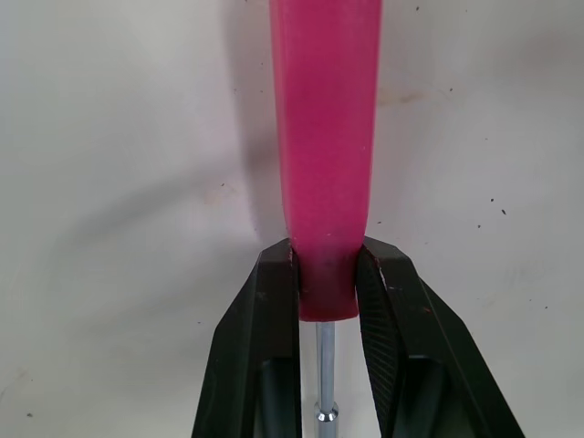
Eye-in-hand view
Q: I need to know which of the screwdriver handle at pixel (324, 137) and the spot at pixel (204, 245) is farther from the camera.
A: spot at pixel (204, 245)
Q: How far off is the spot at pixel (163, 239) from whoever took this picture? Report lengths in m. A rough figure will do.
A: 0.10
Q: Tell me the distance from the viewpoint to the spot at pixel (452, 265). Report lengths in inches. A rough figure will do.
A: 4
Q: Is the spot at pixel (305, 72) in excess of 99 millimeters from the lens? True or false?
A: False.
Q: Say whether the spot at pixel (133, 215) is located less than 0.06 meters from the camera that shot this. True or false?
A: False.
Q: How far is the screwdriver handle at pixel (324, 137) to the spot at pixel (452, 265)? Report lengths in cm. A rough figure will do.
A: 6
